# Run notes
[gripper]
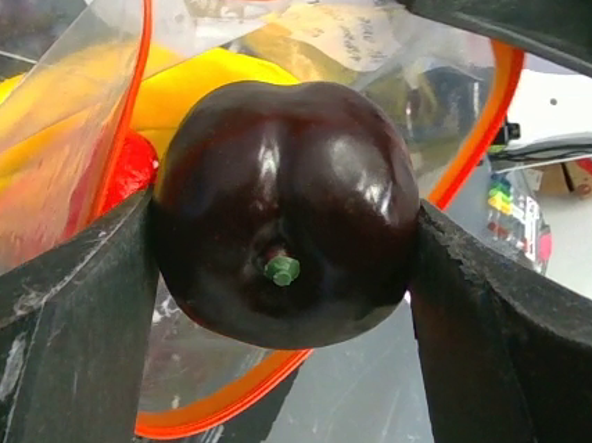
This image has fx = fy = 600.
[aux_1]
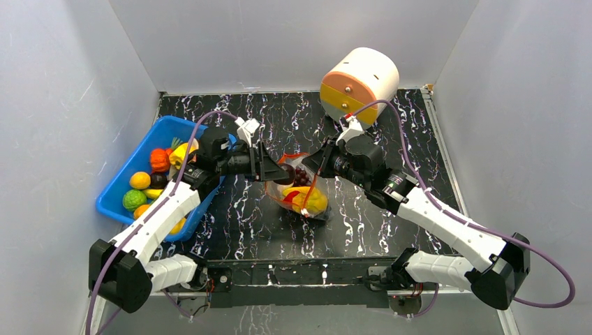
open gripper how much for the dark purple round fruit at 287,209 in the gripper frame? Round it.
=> about 6 centimetres
